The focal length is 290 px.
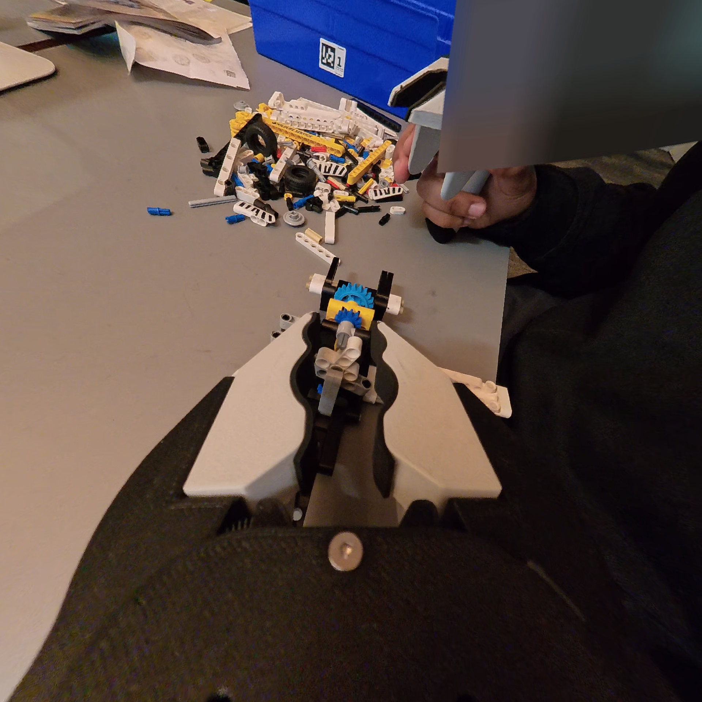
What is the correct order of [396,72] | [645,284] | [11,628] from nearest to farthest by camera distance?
[11,628]
[645,284]
[396,72]

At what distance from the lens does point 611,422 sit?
0.192m

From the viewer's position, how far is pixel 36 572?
0.406 ft

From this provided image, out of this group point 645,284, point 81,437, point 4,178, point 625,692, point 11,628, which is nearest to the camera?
point 625,692

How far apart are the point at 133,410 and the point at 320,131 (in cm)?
34.8

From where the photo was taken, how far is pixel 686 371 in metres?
0.174

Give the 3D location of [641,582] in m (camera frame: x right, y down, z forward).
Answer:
(0.163, 0.130, 0.166)

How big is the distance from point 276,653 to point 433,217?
283 millimetres

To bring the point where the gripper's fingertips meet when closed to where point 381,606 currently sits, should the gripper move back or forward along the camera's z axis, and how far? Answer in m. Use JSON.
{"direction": "back", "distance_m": 0.109}

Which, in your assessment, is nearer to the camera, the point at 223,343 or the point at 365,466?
the point at 365,466

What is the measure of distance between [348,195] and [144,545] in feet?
1.010

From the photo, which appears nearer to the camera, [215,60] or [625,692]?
[625,692]

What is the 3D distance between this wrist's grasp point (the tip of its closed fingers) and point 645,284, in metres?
0.219

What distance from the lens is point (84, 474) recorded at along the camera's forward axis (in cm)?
14.4

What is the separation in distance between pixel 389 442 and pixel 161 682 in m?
0.054

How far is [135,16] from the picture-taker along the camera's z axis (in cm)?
35.4

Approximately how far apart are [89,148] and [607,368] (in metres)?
0.468

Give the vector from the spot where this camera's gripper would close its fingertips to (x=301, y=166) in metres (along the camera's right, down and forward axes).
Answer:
(-0.048, -0.166, 0.136)

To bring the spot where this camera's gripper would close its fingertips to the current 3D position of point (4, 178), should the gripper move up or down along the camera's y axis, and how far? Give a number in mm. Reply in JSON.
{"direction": "up", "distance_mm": 122}

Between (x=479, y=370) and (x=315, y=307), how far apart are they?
13.0cm

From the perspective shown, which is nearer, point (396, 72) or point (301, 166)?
point (301, 166)

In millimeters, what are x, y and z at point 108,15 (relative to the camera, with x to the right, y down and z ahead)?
(-279, -385, 338)

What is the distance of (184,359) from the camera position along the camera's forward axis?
0.183 meters

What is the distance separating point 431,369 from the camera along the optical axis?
100 millimetres

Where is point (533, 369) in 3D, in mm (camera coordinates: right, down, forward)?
(150, 15, 243)

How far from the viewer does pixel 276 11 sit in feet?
1.298

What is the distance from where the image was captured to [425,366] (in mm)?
101
